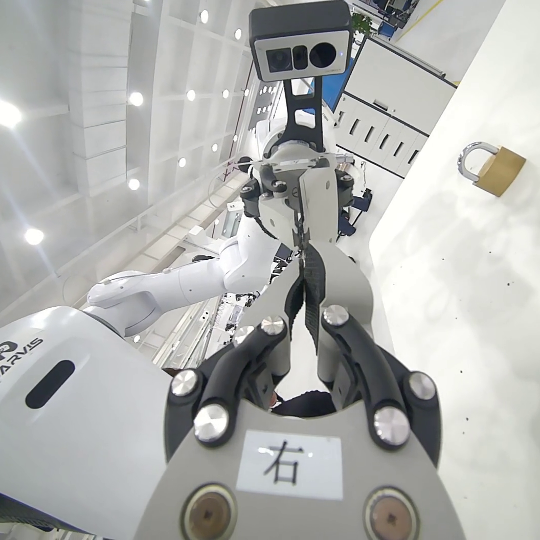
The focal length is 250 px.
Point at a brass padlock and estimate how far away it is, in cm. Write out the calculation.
Location: (496, 172)
Edges: (477, 186), (498, 147)
Size in pixels = √((498 - 477)² + (186 - 147)²) = 44 px
Real size ≈ 4.3 cm
Depth = focal length × real size / size in pixels = 250 × 4.3 / 44 = 24.4 cm
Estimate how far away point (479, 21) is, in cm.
197.8
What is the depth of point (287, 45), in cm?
15.4
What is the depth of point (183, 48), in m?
3.744
